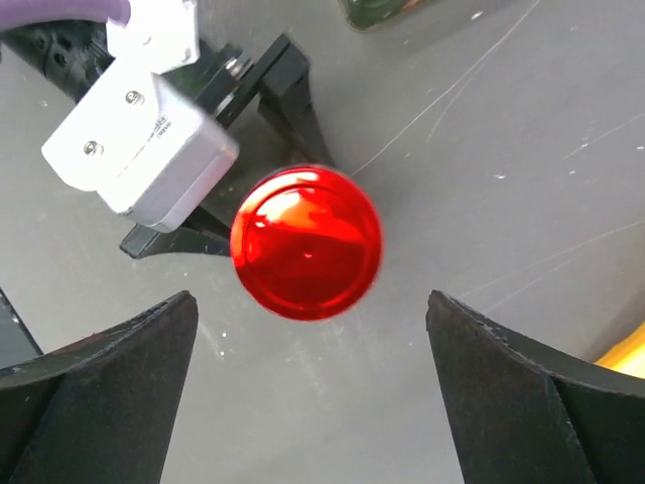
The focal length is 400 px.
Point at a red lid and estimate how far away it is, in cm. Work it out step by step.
Position in the image: (305, 234)
Endpoints: (253, 190), (360, 296)
Apparent size = √((360 - 253)² + (296 - 190)²) = 151 px
True size ≈ 6.3 cm
Distance from the camera = focal length × true size / apparent size = 400 × 6.3 / 151 = 16.7 cm
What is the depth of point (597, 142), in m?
0.288
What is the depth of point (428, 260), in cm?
30.0
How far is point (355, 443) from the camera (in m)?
0.322
